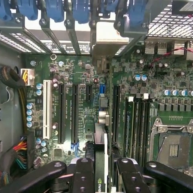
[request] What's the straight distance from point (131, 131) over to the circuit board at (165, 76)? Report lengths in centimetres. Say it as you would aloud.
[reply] ten centimetres
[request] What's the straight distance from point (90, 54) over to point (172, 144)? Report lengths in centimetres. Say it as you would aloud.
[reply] nineteen centimetres
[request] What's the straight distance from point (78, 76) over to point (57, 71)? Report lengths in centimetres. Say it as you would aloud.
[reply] three centimetres
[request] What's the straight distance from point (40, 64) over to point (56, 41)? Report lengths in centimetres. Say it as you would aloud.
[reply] eight centimetres
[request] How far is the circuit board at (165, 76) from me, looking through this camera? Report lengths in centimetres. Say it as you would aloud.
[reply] twenty-four centimetres
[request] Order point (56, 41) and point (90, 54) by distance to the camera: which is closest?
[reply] point (56, 41)
